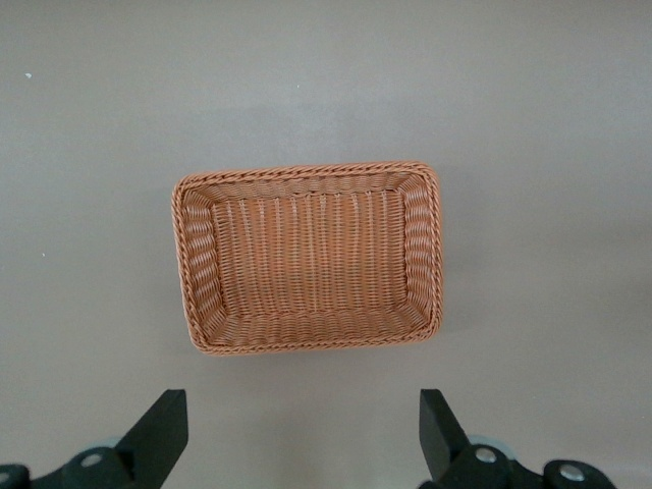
tool tip to the brown basket seen at x=188, y=295 along axis (centimetres) = 34.8
required lateral move for the brown basket seen at x=188, y=295 = left
